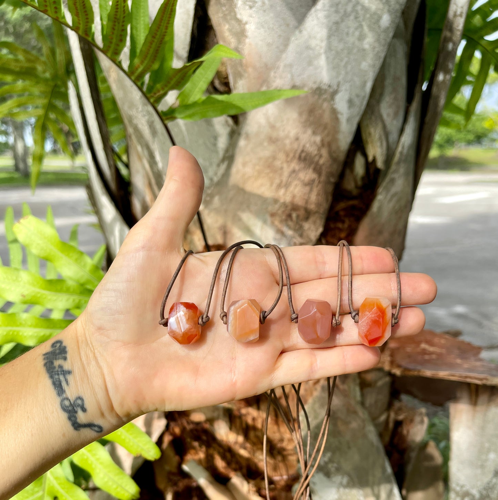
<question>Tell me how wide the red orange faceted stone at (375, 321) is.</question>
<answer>0.017 metres</answer>
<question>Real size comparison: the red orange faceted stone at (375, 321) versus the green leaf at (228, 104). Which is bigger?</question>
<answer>the green leaf</answer>
